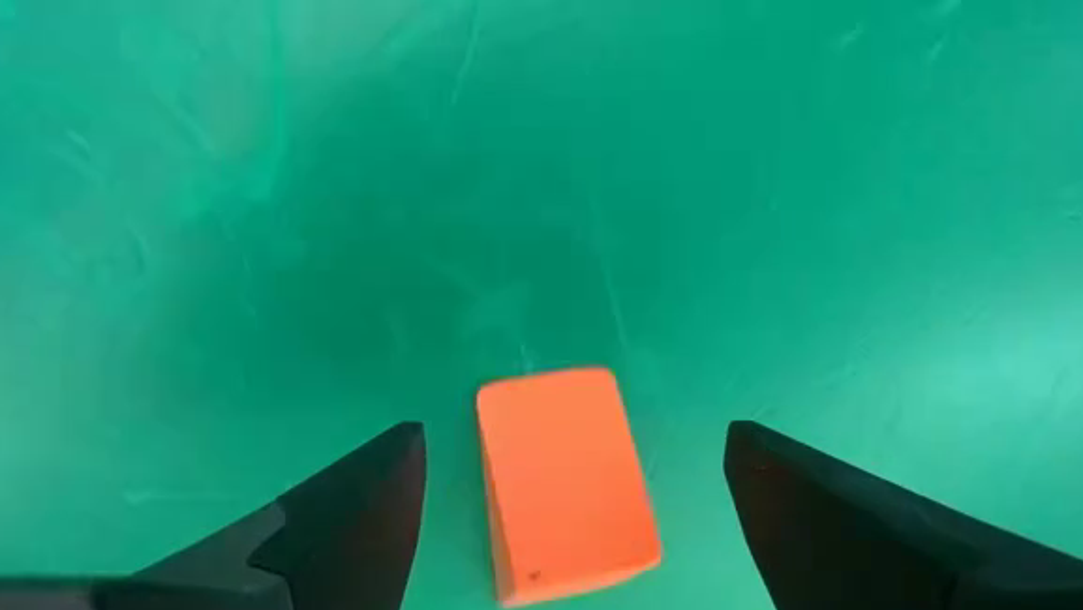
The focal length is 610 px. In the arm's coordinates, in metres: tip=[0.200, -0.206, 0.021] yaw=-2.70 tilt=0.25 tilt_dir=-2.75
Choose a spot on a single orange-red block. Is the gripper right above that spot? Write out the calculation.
Single orange-red block: at (567, 487)
Spot straight below the gripper: (571, 449)
Offset right in the image ≈ -0.007 m
Offset up in the image ≈ 0.006 m (measured in the arm's xy plane; from this camera angle, the point appears below the landing spot)
Image right, in the arm's axes = (cos(yaw), sin(yaw)) = (cos(-2.70), sin(-2.70)) = (-0.904, -0.427)
Image up, in the arm's axes = (-sin(yaw), cos(yaw)) = (0.427, -0.904)
Move = offset right × image right + offset up × image up = -0.007 × (-0.904, -0.427) + 0.006 × (0.427, -0.904) = (0.009, -0.002) m
New position = tip + move = (0.200, -0.206) + (0.009, -0.002) = (0.209, -0.208) m
Distance to move = √(0.009² + (-0.002)²) = 0.009 m
Lined up (within 0.02 m)? 0.009 < 0.02, so yes
